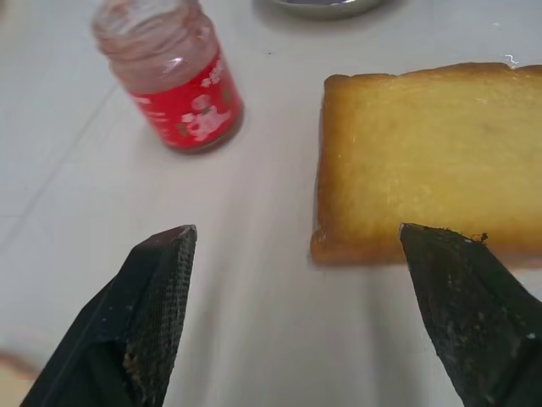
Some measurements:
> Based on this photo, what's the distance between the surface at 458,309 and the surface at 119,75 (inches)? Digits only.
6.5
> Depth to the surface at 422,224, please. (Unit: inches) Digits only.
5.0
> How far away does the surface at 458,309 sit from the point where this was shot (inches)? Digits only.
2.8
> Does the camera see the surface at 125,175 from a shorter distance than the surface at 355,275?
No
> Give the depth of the surface at 359,80 relative to the camera. (Unit: inches) Digits only.
6.8
> If I'm looking through this camera, how far away is the surface at 119,75 (inches)? Digits only.
6.2
> Let me know the depth of the surface at 174,265. (Unit: inches) Digits only.
3.3
> How far is the surface at 422,224 located from the surface at 174,265 (inches)? Digits only.
3.7
